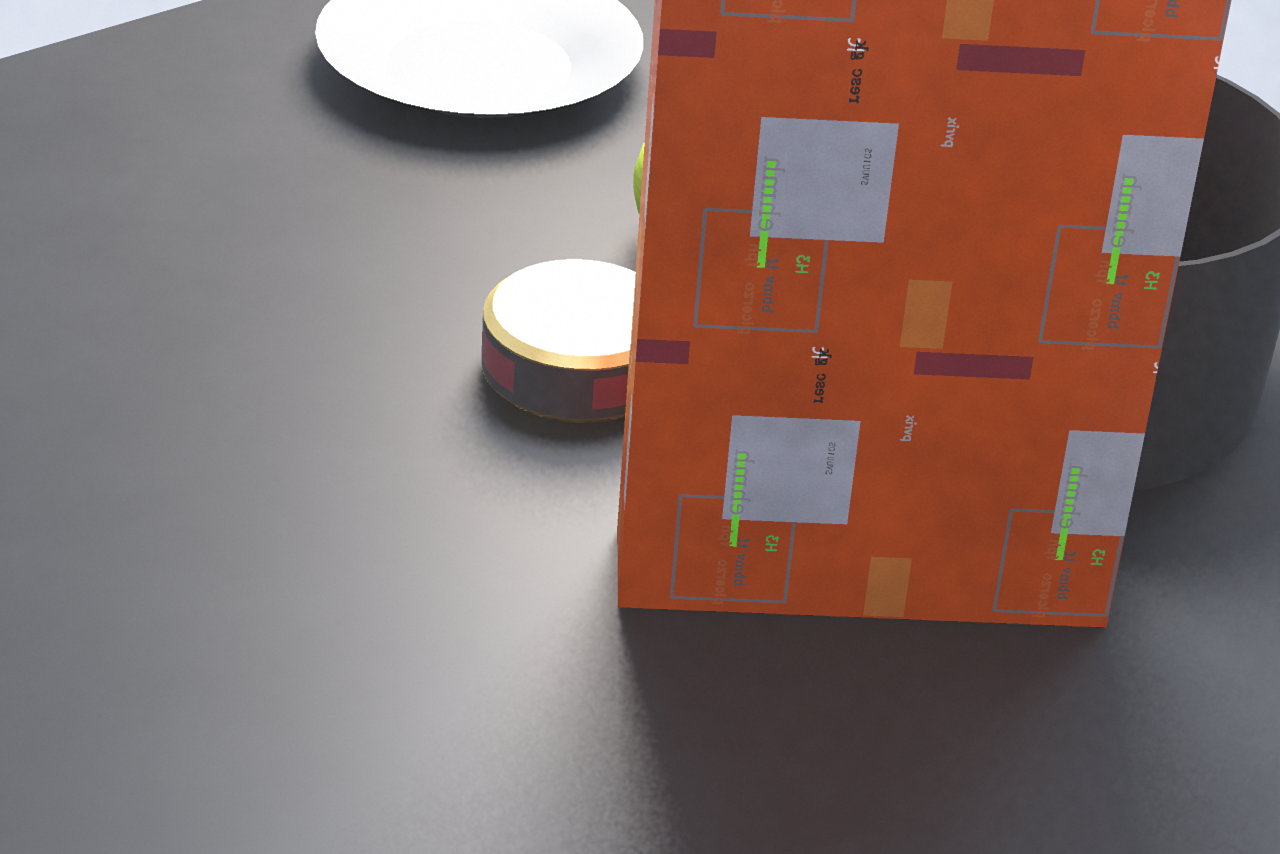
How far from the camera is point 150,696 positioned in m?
1.08

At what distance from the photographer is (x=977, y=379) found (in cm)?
107.6

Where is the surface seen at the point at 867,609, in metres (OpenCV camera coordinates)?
(0.090, 0.072, 1.139)

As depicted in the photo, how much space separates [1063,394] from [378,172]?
17.58 inches

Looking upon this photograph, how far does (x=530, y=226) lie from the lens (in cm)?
137.0

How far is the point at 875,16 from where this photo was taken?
38.89 inches

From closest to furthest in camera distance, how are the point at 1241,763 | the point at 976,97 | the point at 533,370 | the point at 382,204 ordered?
the point at 976,97 → the point at 1241,763 → the point at 533,370 → the point at 382,204

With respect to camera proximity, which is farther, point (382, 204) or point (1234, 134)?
point (382, 204)

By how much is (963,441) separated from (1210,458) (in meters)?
0.19

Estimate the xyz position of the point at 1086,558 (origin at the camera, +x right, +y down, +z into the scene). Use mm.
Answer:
(175, 52, 1125)

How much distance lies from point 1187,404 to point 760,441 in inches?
8.55

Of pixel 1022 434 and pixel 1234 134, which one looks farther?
pixel 1234 134

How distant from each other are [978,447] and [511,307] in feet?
0.81

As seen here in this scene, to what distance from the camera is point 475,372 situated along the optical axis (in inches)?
49.88

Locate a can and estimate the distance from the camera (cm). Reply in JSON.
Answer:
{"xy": [561, 339], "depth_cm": 122.9}

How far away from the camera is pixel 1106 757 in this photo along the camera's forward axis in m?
1.08

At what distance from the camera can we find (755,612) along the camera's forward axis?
1.14m

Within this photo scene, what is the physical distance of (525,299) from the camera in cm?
125.3
